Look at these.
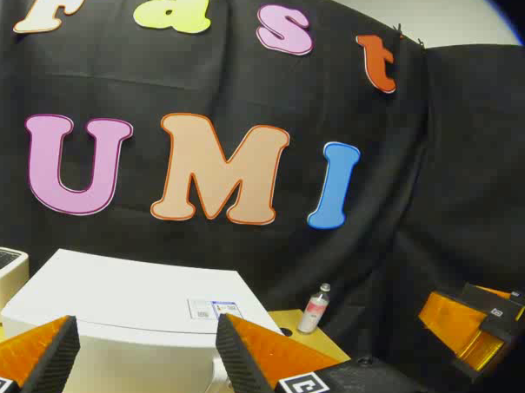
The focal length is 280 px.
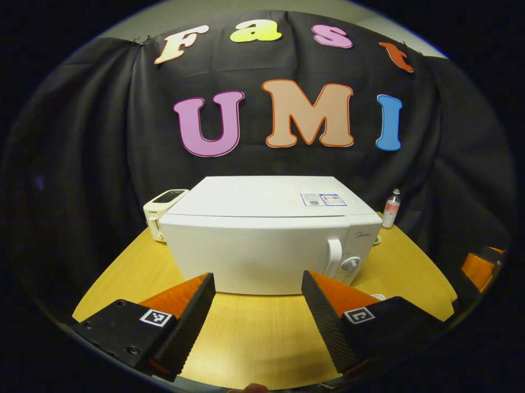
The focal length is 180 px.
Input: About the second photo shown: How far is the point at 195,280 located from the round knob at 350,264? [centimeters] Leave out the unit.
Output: 28.7
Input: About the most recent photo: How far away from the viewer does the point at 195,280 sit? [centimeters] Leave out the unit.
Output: 11.6
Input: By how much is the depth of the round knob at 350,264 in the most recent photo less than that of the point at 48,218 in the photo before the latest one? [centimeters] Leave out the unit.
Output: 29.2
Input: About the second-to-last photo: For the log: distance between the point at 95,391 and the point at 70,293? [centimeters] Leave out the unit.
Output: 18.0
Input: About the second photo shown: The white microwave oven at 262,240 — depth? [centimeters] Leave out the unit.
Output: 26.7
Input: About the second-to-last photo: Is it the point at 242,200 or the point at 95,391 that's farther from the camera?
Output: point at 242,200
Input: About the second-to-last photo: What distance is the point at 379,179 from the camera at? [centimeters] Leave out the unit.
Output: 87.6
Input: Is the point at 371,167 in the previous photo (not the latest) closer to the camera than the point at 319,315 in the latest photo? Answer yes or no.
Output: No
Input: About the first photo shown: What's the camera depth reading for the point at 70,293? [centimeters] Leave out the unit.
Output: 30.4
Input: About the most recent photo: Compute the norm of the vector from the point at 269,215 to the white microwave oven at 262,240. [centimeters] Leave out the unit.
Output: 4.9
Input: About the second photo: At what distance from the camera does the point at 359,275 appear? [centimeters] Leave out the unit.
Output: 38.4
